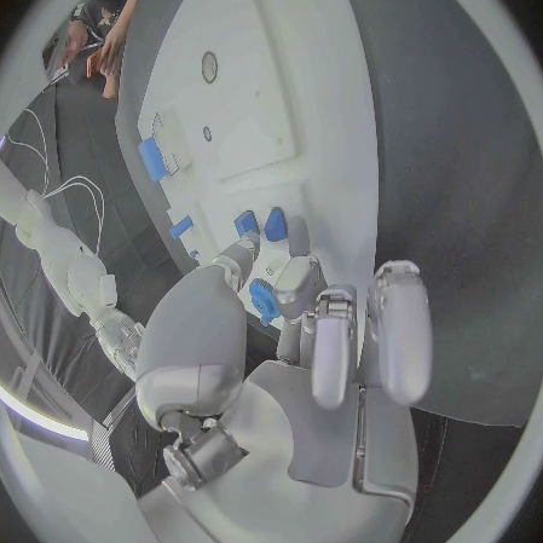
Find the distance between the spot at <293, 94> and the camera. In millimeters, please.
83 millimeters
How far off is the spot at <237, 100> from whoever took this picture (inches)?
4.0 inches
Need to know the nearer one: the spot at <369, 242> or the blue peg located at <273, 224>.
the spot at <369, 242>
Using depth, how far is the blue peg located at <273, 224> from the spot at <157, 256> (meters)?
1.052 meters
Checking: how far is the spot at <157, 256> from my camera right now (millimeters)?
897 millimeters
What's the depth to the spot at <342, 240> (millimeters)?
121 millimeters
